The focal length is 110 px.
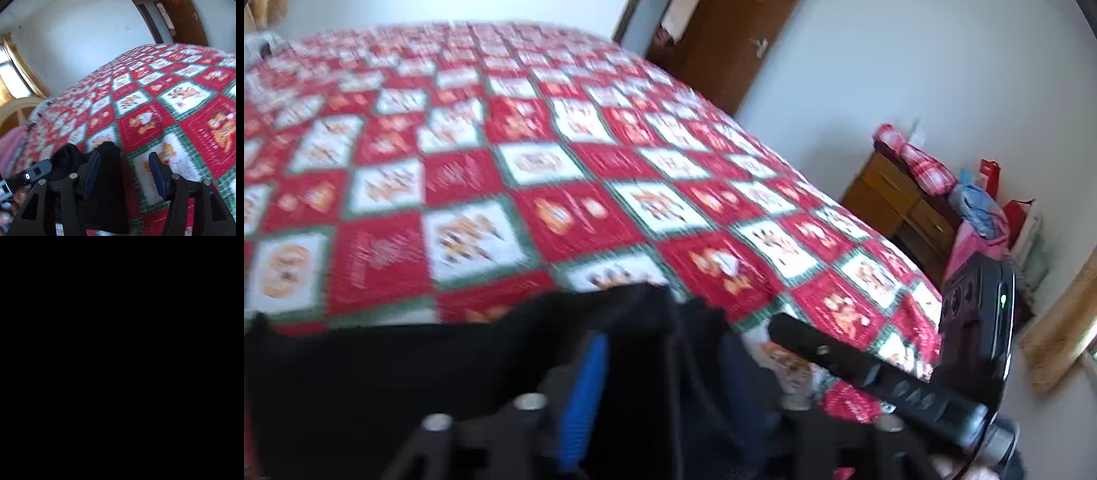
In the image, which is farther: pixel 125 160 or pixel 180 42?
pixel 180 42

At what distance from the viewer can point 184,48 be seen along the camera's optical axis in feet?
1.561

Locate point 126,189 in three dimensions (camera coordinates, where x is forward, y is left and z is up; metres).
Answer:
(0.129, -0.011, -0.097)

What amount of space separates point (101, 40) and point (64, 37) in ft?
2.662

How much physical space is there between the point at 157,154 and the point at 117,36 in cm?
248.9

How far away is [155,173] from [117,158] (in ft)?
0.265

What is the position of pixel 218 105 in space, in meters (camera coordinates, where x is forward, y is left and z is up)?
(0.111, -0.144, 0.022)

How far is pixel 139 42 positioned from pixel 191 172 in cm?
258.9

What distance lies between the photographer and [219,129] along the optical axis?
0.305ft

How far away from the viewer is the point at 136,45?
2037mm

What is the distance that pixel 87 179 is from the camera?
72 mm

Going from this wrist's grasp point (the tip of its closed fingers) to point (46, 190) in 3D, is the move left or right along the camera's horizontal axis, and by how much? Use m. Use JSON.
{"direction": "left", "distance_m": 0.058}

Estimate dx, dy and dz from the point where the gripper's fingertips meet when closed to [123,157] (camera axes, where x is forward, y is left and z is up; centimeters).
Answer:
(4.3, -0.1, -1.8)

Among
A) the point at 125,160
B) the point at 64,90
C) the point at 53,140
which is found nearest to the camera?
the point at 125,160

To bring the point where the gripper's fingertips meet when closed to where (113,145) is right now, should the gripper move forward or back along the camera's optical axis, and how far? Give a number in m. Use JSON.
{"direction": "forward", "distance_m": 0.050}

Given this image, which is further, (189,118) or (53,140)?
(53,140)

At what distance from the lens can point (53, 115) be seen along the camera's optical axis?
0.732 metres

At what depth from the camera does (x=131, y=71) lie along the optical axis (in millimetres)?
510

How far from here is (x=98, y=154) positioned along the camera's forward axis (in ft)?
0.368

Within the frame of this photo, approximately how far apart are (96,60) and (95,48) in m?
0.275

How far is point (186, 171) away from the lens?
9.6 cm

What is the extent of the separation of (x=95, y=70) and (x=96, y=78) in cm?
61.9

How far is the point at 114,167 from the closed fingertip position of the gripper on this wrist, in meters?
0.033

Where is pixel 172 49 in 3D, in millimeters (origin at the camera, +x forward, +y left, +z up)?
(539, -326, 432)

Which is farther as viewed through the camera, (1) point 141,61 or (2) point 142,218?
(1) point 141,61

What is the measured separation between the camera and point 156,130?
165 millimetres

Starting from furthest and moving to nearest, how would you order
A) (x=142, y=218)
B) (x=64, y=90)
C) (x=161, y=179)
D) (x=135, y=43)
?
(x=64, y=90) → (x=135, y=43) → (x=142, y=218) → (x=161, y=179)
